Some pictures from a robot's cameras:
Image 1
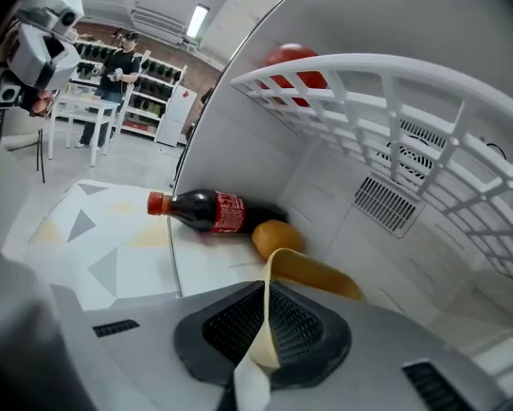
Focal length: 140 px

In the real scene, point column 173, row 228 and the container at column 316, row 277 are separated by 20.7 cm, point to point.
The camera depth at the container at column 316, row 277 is 15.9 cm.
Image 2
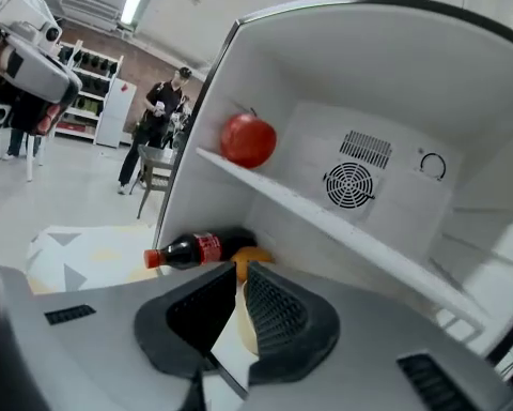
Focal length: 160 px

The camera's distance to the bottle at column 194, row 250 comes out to 25.8 cm.
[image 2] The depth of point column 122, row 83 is 212.6 cm.
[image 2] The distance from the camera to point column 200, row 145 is 21.7 cm.
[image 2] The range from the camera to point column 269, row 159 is 35.0 cm.
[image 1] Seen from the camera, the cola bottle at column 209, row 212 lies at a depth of 18.5 cm.
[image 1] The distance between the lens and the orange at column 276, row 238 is 19.9 cm.
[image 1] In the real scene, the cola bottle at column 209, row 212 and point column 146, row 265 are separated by 12.8 cm, point to point.
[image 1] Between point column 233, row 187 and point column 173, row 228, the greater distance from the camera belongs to point column 233, row 187.
